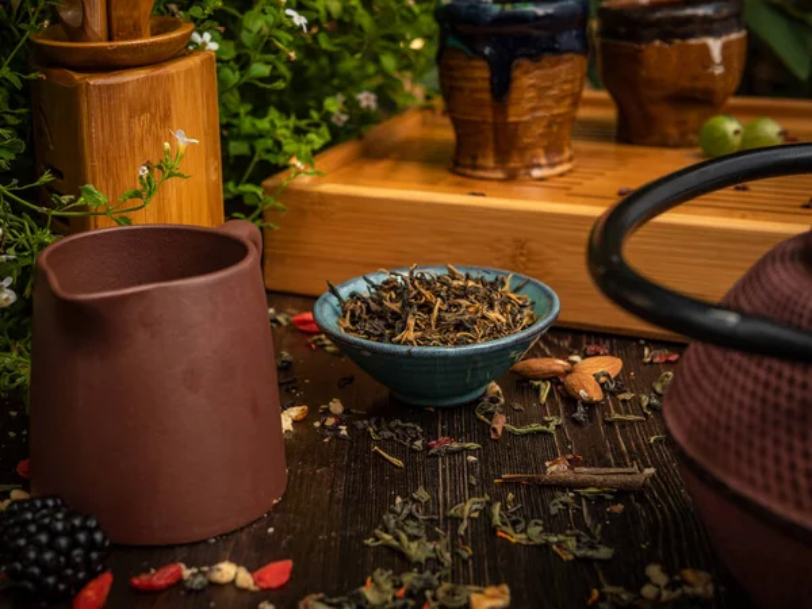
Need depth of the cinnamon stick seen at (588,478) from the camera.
Relative to the camera, the cinnamon stick seen at (588,478) sits at a depth of 53.1 centimeters.
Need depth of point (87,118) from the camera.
Relative to the camera, point (87,118) sits at a depth of 55.8 centimeters.
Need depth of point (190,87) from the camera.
Relative to the camera, point (190,87) sits at a depth of 59.0 centimeters.
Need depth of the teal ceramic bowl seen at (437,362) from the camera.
Relative to the camera, the teal ceramic bowl seen at (437,362) sits at a depth of 55.6 centimeters.
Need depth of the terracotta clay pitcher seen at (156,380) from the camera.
Relative to the camera, the terracotta clay pitcher seen at (156,380) sits at a depth of 48.2 centimeters.
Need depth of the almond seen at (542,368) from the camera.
Relative to the camera, the almond seen at (542,368) sits at a depth of 60.6 centimeters.
